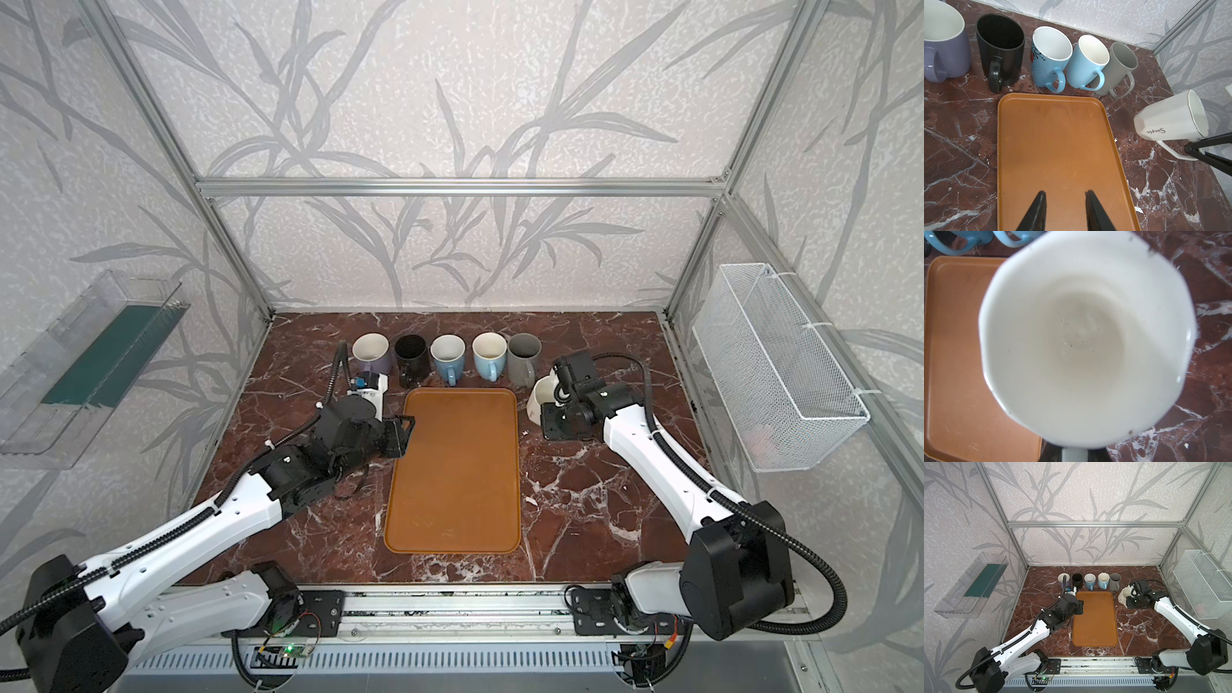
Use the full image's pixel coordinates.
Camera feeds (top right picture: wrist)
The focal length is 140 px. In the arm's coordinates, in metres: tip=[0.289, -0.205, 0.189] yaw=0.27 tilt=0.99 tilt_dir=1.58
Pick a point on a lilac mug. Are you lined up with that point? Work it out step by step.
Lilac mug: at (935, 42)
Where the gripper would land if it went straight down: (1026, 197)
Offset right in the image: about -0.168 m
Offset up in the image: about 0.192 m
Image right, in the arm's axes = (cos(yaw), sin(yaw)) = (cos(0.27), sin(0.27)) = (0.964, 0.267)
Image up, in the arm's axes = (-sin(yaw), cos(yaw)) = (-0.267, 0.964)
Move = offset right * image right + offset up * image up = -0.168 * (0.964, 0.267) + 0.192 * (-0.267, 0.964) = (-0.213, 0.140) m
Target = tip + move = (0.289, -0.205) + (-0.213, 0.140) = (0.076, -0.065) m
Distance to move = sqrt((-0.213)^2 + 0.140^2) = 0.255 m
Lined up (within 0.02 m)? 0.255 >= 0.02, so no
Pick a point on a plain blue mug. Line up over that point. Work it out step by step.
Plain blue mug: at (1087, 61)
Where the gripper would land if it went straight down: (1026, 197)
Offset right in the image: about 0.082 m
Offset up in the image: about 0.245 m
Image right, in the arm's axes = (cos(yaw), sin(yaw)) = (cos(0.27), sin(0.27)) = (0.964, 0.267)
Image up, in the arm's axes = (-sin(yaw), cos(yaw)) = (-0.267, 0.964)
Move = offset right * image right + offset up * image up = 0.082 * (0.964, 0.267) + 0.245 * (-0.267, 0.964) = (0.014, 0.258) m
Target = tip + move = (0.289, -0.205) + (0.014, 0.258) = (0.303, 0.053) m
Distance to move = sqrt(0.014^2 + 0.258^2) = 0.258 m
Lined up already (within 0.02 m)? 0.258 >= 0.02, so no
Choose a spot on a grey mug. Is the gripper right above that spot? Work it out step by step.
Grey mug: at (1118, 67)
Where the gripper would land if it went straight down: (1026, 197)
Offset right in the image: about 0.166 m
Offset up in the image: about 0.256 m
Image right, in the arm's axes = (cos(yaw), sin(yaw)) = (cos(0.27), sin(0.27)) = (0.964, 0.267)
Image up, in the arm's axes = (-sin(yaw), cos(yaw)) = (-0.267, 0.964)
Move = offset right * image right + offset up * image up = 0.166 * (0.964, 0.267) + 0.256 * (-0.267, 0.964) = (0.092, 0.291) m
Target = tip + move = (0.289, -0.205) + (0.092, 0.291) = (0.381, 0.086) m
Distance to move = sqrt(0.092^2 + 0.291^2) = 0.305 m
Lined up (within 0.02 m)? 0.305 >= 0.02, so no
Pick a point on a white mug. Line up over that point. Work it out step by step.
White mug: at (1171, 117)
Where the gripper would land if it went straight down: (1026, 197)
Offset right in the image: about 0.225 m
Offset up in the image: about 0.122 m
Image right, in the arm's axes = (cos(yaw), sin(yaw)) = (cos(0.27), sin(0.27)) = (0.964, 0.267)
Image up, in the arm's axes = (-sin(yaw), cos(yaw)) = (-0.267, 0.964)
Move = offset right * image right + offset up * image up = 0.225 * (0.964, 0.267) + 0.122 * (-0.267, 0.964) = (0.184, 0.178) m
Target = tip + move = (0.289, -0.205) + (0.184, 0.178) = (0.473, -0.027) m
Distance to move = sqrt(0.184^2 + 0.178^2) = 0.256 m
Lined up already (within 0.02 m)? 0.256 >= 0.02, so no
